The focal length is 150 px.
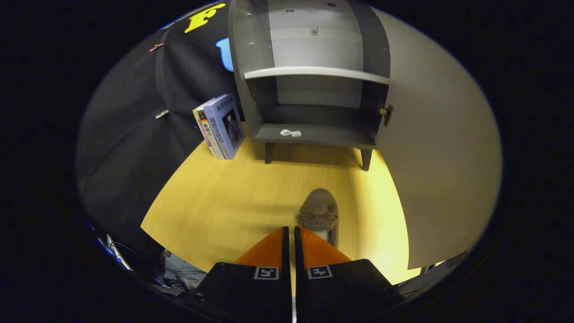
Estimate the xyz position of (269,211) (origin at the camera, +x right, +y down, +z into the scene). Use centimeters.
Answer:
(-5.0, 12.3, 33.5)

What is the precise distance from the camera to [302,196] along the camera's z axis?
1.176 ft

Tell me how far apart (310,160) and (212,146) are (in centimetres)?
33.2

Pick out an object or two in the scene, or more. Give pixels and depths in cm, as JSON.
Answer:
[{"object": "cabinet", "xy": [314, 130], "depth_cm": 38.3}, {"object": "table", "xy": [215, 206], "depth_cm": 35.1}, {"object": "shoe", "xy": [319, 211], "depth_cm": 25.6}]

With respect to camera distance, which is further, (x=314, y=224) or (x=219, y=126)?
(x=219, y=126)

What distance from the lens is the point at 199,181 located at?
1.373ft

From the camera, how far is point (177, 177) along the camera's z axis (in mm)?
437

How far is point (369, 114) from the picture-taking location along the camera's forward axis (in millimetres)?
367

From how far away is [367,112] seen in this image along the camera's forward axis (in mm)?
387

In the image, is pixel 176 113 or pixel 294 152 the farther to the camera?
pixel 176 113

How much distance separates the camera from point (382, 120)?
0.27 m

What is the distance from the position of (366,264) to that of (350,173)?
0.36 metres

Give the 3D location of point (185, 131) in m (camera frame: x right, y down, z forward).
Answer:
(-0.621, -0.241, 0.680)

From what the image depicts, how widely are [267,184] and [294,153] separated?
0.505ft

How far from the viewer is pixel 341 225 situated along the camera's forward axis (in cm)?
29.2

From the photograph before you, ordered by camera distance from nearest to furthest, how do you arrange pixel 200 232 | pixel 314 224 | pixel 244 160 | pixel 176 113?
pixel 314 224
pixel 200 232
pixel 244 160
pixel 176 113

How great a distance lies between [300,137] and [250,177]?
0.19 m

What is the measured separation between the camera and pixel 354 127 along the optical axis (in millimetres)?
387
